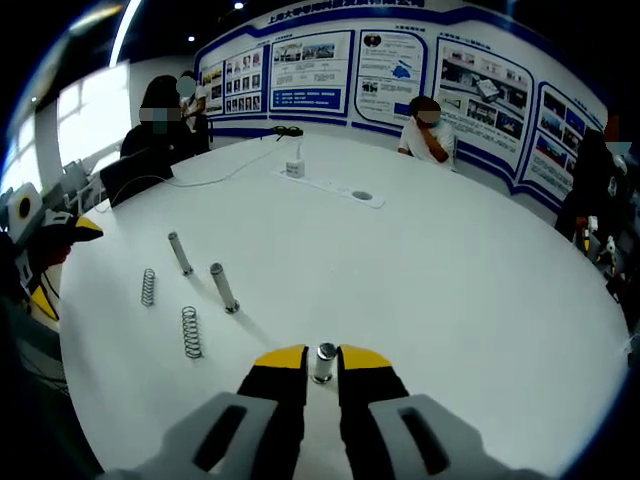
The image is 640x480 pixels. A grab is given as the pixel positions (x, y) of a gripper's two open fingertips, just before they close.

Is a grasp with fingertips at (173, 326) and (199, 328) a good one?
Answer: Yes

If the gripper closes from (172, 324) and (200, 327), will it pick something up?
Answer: Yes

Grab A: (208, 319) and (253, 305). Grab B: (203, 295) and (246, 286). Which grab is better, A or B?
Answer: B

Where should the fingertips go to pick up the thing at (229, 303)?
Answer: [[222, 315], [226, 269]]

